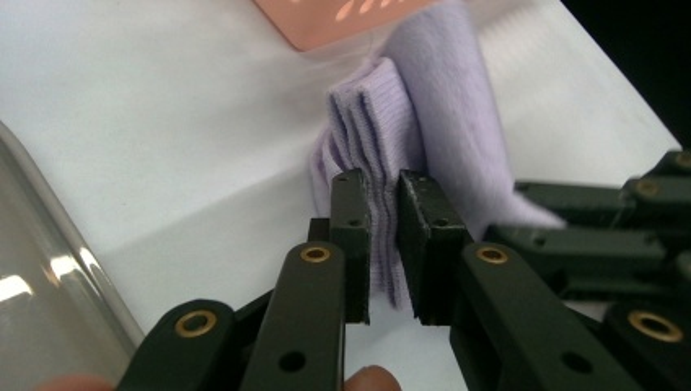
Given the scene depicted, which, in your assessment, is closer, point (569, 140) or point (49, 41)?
point (49, 41)

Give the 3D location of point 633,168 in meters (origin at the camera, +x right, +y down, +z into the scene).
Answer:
(0.211, -0.020, 0.257)

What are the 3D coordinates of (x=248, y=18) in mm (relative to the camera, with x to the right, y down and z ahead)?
(-39, -71, 141)

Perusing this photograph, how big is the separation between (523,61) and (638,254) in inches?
7.85

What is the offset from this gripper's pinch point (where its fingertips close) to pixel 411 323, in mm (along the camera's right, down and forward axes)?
(13, 37, 8)

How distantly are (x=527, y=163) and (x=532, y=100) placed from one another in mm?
58

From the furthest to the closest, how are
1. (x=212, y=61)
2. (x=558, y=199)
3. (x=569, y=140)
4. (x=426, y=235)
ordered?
(x=569, y=140)
(x=212, y=61)
(x=558, y=199)
(x=426, y=235)

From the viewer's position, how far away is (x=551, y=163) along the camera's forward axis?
0.207 metres

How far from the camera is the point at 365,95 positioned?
0.295 feet

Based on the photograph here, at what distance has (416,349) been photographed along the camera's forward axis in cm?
11.9

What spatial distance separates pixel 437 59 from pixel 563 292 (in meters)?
0.067

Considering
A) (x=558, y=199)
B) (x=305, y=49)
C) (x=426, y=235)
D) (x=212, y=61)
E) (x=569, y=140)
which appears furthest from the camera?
(x=569, y=140)

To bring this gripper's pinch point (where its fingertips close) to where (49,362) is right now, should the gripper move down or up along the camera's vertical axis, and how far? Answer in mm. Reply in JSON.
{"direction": "down", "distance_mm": 27}

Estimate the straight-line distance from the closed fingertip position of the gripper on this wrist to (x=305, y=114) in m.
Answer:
0.051

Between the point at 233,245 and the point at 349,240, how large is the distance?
45 mm

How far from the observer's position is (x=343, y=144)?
0.101 metres

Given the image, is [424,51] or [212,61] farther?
[212,61]

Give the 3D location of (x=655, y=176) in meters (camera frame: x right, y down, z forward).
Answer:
(0.100, -0.006, 0.113)

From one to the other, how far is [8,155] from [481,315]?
0.111 meters

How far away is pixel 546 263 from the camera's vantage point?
0.287 feet

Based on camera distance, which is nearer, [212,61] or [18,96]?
[18,96]

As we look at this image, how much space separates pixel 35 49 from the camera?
0.099m

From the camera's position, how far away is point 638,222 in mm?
99

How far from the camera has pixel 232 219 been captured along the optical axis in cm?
10.7

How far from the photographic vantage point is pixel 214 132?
115 mm

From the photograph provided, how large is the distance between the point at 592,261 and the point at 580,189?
2.3cm

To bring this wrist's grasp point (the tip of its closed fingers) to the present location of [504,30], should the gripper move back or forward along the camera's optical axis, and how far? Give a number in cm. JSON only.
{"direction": "forward", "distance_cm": 13.5}
